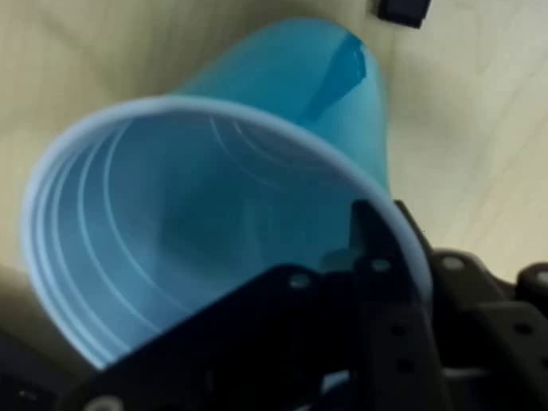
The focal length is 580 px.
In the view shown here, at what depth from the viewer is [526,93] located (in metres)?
0.239

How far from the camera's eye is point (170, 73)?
25.8 cm

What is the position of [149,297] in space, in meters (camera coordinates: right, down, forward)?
(-0.038, 0.028, 0.181)

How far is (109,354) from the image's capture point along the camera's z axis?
0.555ft

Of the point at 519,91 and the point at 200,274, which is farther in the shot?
the point at 519,91

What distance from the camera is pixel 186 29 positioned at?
24.7cm

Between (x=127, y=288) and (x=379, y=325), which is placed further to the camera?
(x=127, y=288)

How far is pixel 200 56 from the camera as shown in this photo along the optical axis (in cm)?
25.2

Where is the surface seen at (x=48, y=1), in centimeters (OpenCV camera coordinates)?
(-9.8, -8.8, 24.9)

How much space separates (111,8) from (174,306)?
0.137 meters

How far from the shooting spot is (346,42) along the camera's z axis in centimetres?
21.7

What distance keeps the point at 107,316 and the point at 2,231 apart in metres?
0.175

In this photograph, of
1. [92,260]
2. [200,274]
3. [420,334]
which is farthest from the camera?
[200,274]

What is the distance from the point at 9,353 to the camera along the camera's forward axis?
338 millimetres

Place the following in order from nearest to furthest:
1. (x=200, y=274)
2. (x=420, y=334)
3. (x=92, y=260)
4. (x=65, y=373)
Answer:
(x=420, y=334), (x=92, y=260), (x=200, y=274), (x=65, y=373)

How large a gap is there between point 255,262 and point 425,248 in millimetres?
82

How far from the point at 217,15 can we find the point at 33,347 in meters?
0.232

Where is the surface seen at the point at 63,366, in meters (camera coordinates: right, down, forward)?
(-0.126, 0.096, 0.355)

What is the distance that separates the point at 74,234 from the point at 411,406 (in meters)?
0.113

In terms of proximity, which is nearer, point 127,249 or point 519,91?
point 127,249

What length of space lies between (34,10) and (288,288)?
0.200 metres

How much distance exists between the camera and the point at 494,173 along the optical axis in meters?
0.258

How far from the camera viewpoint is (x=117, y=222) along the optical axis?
17.6 centimetres
